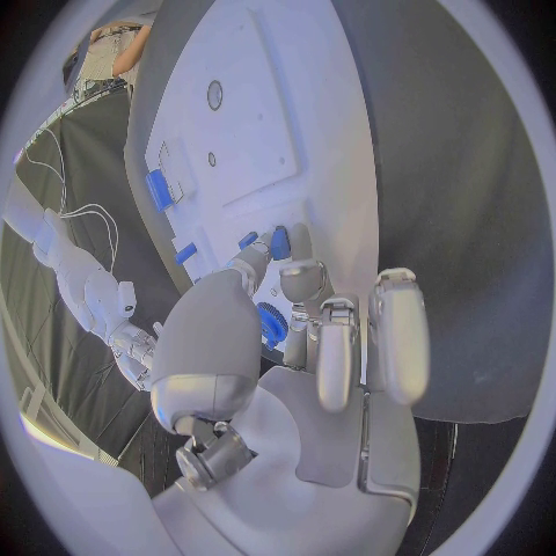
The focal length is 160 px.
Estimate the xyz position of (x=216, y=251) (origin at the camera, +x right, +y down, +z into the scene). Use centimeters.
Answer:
(-9.8, -3.5, 22.7)

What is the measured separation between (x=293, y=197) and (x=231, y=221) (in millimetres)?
86

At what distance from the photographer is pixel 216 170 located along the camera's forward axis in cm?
13.7

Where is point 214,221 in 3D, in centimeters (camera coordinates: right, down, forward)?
(-8.6, -6.2, 19.0)

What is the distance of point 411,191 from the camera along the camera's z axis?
73 mm

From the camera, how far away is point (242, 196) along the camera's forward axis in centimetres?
13.6

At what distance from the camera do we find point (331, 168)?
8.9 cm

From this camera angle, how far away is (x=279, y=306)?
0.21 meters

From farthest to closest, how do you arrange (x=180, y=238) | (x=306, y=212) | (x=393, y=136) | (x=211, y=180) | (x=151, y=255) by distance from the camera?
(x=151, y=255)
(x=180, y=238)
(x=211, y=180)
(x=306, y=212)
(x=393, y=136)

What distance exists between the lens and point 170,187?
0.19 metres

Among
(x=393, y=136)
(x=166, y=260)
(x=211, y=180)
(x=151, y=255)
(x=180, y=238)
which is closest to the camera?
(x=393, y=136)

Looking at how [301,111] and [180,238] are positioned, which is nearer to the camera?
[301,111]

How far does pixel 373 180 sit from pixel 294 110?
62 millimetres

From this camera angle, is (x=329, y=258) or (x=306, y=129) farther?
(x=329, y=258)

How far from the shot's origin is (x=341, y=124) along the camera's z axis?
0.07m

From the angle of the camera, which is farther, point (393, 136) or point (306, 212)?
point (306, 212)

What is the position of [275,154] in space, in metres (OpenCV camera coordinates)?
(-0.004, -0.072, 0.098)

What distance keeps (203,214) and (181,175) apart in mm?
54

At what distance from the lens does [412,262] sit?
9.2 cm

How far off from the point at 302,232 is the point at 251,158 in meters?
0.06

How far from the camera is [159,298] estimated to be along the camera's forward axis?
0.83m

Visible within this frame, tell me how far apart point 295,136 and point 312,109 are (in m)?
0.02
